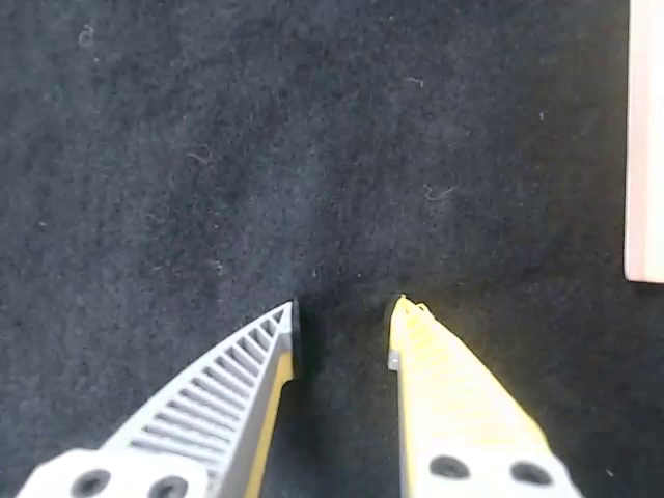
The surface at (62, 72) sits 5 inches from the camera.
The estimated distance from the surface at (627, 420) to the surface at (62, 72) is 7 inches.
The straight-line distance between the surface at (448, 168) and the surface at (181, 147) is 3 inches.
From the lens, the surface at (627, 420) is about 5 inches away.
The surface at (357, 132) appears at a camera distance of 5 inches.
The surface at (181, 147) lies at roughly 5 inches from the camera.
